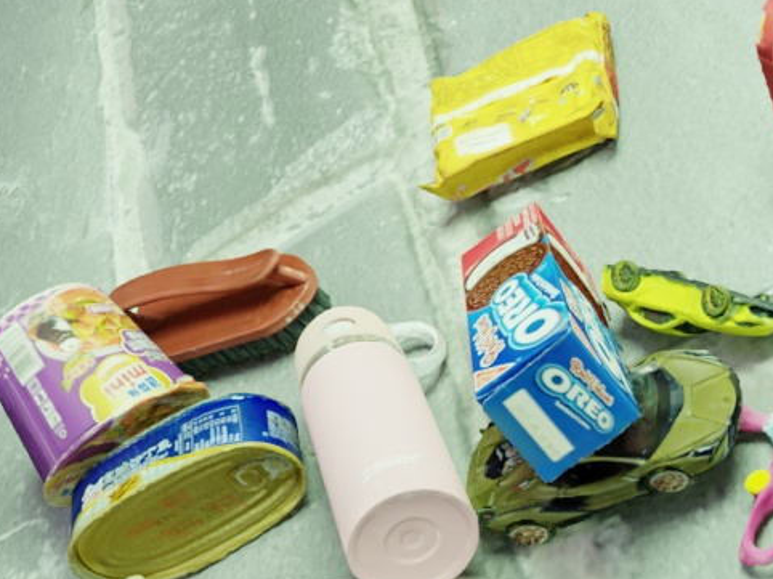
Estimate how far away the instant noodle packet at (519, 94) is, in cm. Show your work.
Opposite edges: (421, 186), (618, 107)
Actual size parallel to the image plane ≈ 12.9 cm
Size in the image = √((618 − 421)² + (186 − 107)²) = 212 px
Focal length ≈ 1470 px
Distance from the camera = focal length × actual size ÷ size in the image = 1470 × 12.9 ÷ 212 = 89.4 cm
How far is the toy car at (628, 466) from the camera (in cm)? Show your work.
Opposite edges: (471, 504), (740, 393)
Actual size parallel to the image plane ≈ 14.3 cm
Size in the image = √((740 − 471)² + (504 − 393)²) = 291 px
Distance from the camera = focal length × actual size ÷ size in the image = 1470 × 14.3 ÷ 291 = 72.2 cm
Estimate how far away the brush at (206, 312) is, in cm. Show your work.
Opposite edges: (136, 324), (314, 270)
Actual size parallel to the image plane ≈ 11.6 cm
Size in the image = √((314 − 136)² + (324 − 270)²) = 186 px
Distance from the camera = focal length × actual size ÷ size in the image = 1470 × 11.6 ÷ 186 = 91.7 cm
